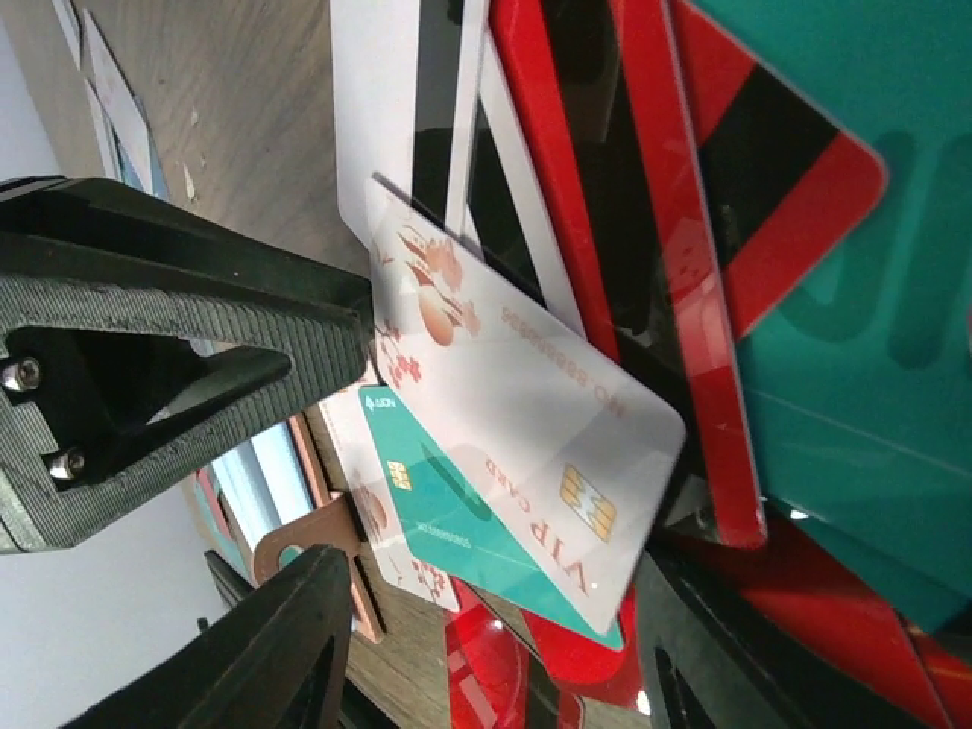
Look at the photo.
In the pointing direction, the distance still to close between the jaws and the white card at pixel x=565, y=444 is 11 millimetres.
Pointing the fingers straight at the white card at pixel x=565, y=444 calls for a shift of 12 millimetres to the right and 18 millimetres up.
